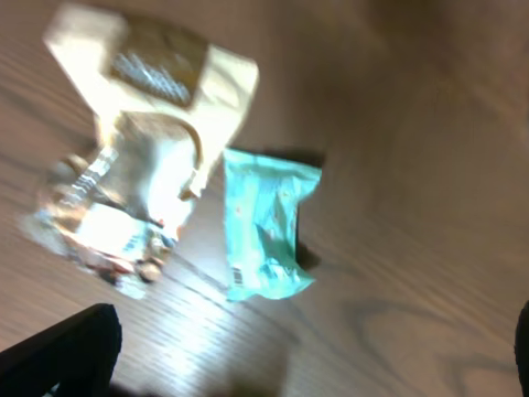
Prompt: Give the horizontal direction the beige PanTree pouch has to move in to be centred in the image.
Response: right

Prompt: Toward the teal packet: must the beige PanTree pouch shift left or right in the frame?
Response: right

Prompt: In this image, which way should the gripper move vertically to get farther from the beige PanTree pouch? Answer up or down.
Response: down

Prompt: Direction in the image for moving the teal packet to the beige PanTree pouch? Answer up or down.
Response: up

